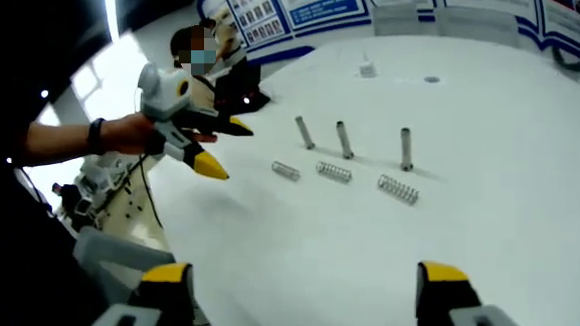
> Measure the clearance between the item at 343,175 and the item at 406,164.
6.6 cm.
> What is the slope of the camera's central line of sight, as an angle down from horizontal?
35°.
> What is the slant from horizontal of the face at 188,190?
0°.
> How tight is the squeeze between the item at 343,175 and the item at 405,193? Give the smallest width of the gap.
3.7 cm.
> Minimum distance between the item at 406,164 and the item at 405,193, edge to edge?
2.8 cm.
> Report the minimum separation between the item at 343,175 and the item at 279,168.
2.7 cm.
